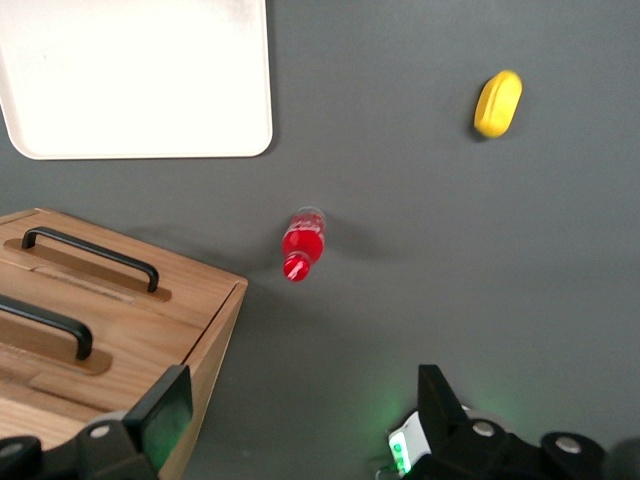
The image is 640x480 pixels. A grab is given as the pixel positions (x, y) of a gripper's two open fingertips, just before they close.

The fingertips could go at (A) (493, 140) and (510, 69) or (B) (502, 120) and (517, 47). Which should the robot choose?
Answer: A

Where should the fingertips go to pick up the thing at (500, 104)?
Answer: [[485, 139], [502, 68]]

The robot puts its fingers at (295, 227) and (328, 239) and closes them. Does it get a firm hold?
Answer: No

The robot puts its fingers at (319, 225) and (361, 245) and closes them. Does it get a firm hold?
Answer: No

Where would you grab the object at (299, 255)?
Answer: [[276, 254], [320, 264]]

